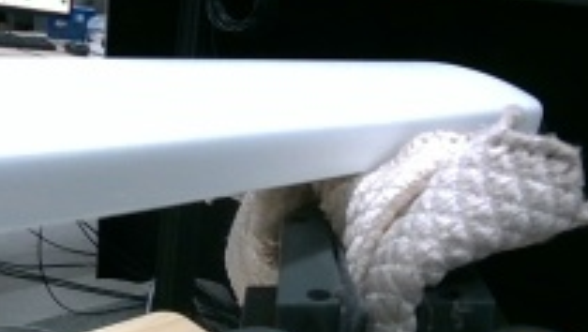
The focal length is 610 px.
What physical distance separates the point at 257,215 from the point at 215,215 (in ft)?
4.857

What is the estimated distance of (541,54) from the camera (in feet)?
3.293

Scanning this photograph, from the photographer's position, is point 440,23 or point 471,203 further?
point 440,23

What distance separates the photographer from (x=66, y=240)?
7.284 ft

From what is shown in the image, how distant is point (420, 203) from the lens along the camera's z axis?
0.084 m

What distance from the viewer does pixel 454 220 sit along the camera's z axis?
0.266ft

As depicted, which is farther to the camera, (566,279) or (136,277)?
(136,277)

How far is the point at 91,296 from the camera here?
1.927 meters

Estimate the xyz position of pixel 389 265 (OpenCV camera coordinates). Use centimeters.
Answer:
(1.3, 1.4, 8.1)

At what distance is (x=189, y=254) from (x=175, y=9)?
0.607m

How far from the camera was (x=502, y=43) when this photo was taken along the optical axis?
105.0 cm

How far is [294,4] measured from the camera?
1352 mm

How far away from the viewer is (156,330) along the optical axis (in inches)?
23.79

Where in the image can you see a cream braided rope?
(445, 212)

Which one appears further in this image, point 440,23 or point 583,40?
point 440,23

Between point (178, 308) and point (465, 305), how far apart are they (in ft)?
5.257

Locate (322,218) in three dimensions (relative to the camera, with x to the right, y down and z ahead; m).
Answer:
(0.005, 0.009, 0.100)

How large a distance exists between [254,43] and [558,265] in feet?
2.672
